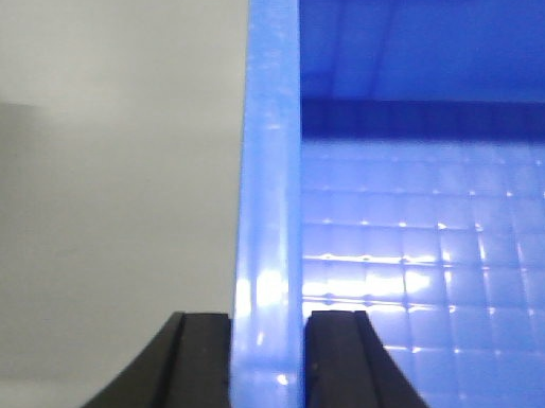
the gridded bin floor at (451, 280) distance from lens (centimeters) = 28.7
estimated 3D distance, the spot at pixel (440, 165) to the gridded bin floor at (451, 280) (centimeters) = 7.1
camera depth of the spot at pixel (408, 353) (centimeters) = 28.1
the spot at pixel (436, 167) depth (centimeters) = 31.6
